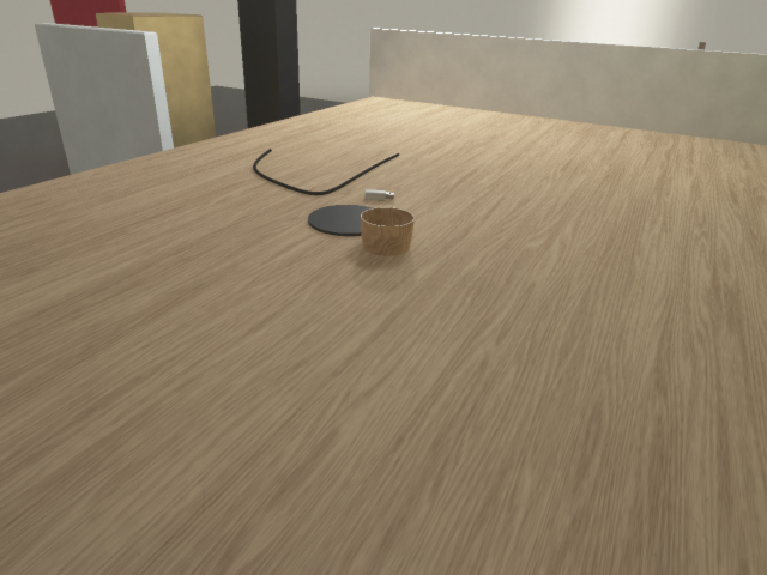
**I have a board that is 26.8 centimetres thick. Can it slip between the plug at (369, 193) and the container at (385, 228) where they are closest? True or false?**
false

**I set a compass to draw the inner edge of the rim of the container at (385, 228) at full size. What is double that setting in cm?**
5.8

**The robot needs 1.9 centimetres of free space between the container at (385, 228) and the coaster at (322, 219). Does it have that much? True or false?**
false

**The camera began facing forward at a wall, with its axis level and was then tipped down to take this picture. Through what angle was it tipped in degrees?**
28

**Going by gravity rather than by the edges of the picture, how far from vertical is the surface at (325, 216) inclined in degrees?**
90

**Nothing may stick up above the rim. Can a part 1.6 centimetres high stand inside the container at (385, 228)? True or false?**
true

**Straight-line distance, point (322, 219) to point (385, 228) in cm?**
12.6

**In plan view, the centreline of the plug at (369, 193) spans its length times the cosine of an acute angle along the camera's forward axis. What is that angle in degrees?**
86

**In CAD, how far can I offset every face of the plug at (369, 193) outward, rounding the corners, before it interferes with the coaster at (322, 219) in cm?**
3.6

